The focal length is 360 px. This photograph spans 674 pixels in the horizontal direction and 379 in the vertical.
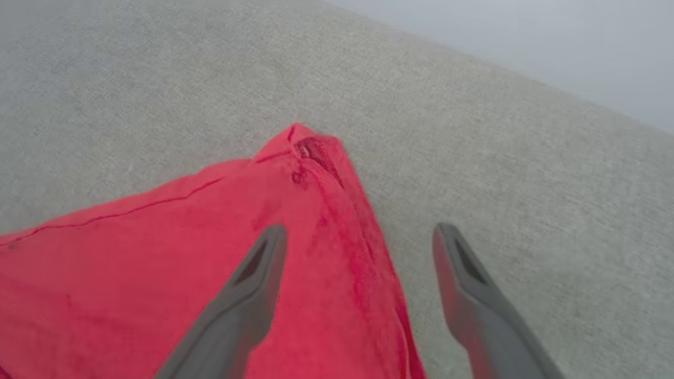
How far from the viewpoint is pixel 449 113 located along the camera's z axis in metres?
0.254

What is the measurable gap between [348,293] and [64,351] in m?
0.162

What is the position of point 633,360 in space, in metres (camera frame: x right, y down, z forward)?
(0.154, 0.089, 0.181)

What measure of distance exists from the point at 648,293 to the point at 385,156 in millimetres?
169

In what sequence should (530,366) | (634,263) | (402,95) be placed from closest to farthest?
(530,366), (634,263), (402,95)

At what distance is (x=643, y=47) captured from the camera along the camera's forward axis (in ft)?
1.072

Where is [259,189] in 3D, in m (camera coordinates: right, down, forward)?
(-0.048, 0.000, 0.229)

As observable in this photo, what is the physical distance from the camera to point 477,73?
27.2 centimetres

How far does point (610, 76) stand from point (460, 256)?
40.7 cm

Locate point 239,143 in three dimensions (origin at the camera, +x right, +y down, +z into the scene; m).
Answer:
(-0.067, -0.032, 0.253)

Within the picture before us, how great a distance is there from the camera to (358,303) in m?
0.200

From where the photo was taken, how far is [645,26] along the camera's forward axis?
0.311 m

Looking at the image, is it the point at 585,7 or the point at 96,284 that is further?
the point at 585,7

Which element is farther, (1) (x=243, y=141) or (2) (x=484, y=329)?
(1) (x=243, y=141)

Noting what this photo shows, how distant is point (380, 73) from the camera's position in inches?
10.82

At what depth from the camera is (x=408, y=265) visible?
20.9 cm

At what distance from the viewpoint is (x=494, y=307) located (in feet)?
0.258

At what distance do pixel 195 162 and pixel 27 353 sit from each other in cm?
14.1

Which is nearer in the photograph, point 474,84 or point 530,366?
point 530,366

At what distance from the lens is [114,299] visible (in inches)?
8.55

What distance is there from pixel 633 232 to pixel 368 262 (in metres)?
0.162

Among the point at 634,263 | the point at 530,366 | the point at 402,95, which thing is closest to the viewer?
the point at 530,366

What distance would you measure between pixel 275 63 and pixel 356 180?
0.415 ft
